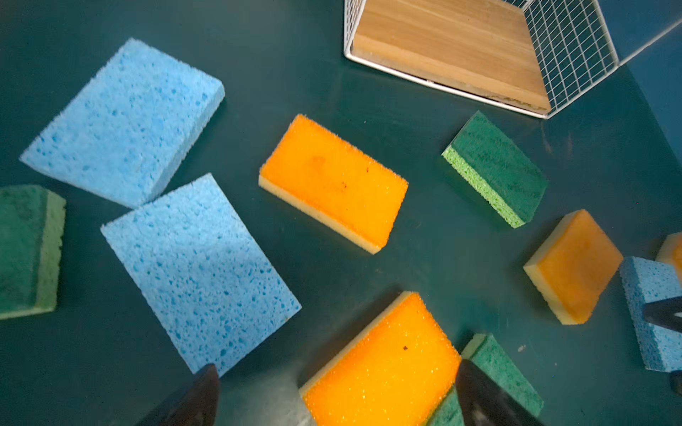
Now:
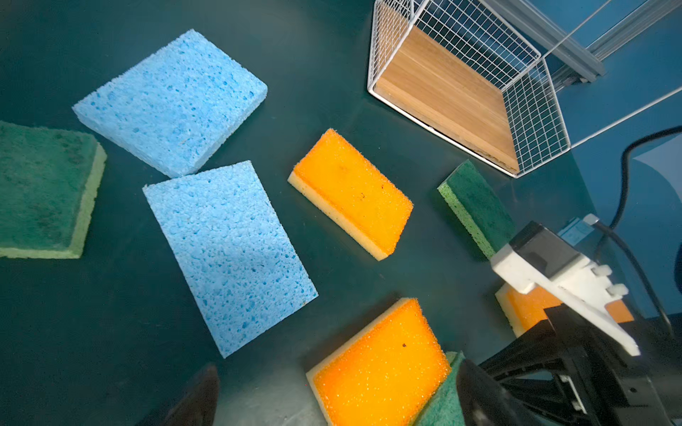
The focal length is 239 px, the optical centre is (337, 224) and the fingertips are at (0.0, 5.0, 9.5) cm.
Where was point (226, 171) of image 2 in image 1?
[186, 191]
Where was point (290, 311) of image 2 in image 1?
[271, 330]
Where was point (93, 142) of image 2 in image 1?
[40, 193]
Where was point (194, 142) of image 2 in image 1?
[148, 167]
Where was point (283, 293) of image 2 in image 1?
[262, 312]
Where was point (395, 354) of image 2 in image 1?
[395, 360]
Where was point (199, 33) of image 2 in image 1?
[139, 41]
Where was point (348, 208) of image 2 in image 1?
[327, 204]
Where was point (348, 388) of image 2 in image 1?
[342, 404]
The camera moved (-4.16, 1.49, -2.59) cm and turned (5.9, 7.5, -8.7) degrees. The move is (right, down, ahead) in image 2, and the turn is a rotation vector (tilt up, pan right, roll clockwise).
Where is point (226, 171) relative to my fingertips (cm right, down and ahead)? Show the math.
In image 1: (186, 191)
Lens distortion: small
With the camera's turn undone = (186, 191) rotated by (-5.9, -7.5, 8.7) degrees = (147, 187)
Parallax in x = 147 − 226 = -79 px
Pixels from centre = 147 − 337 = -190 px
Depth = (focal length × move right − pixels from centre × move ahead) / parallax = (239 × (-4.16) − (-190) × (-2.59)) / (-79) = (-994.24 − 492.1) / (-79) = -1486.34 / (-79) = 18.8 cm
Right of the camera ≈ -8.8 cm
Down from the camera ≈ -3.9 cm
Offset = (right, down, depth) − fingertips = (-8.8, -3.9, 18.8) − (0.0, 5.0, 9.5) = (-8.8, -8.9, 9.3) cm
Would closing now pinch that exact spot? no
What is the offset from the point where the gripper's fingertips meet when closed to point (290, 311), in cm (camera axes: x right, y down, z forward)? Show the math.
In image 1: (271, 330)
Lens distortion: small
With the camera's turn undone = (271, 330) rotated by (-5.9, -7.5, 8.7) degrees = (212, 352)
Parallax in x = 212 − 290 = -78 px
Pixels from centre = 212 − 337 = -125 px
Depth = (focal length × move right − pixels from centre × move ahead) / parallax = (239 × (-4.16) − (-125) × (-2.59)) / (-78) = (-994.24 − 323.75) / (-78) = -1317.99 / (-78) = 16.9 cm
Right of the camera ≈ -3.3 cm
Down from the camera ≈ 5.8 cm
Offset = (right, down, depth) − fingertips = (-3.3, 5.8, 16.9) − (0.0, 5.0, 9.5) = (-3.3, 0.8, 7.4) cm
Would closing now pinch that exact spot? no
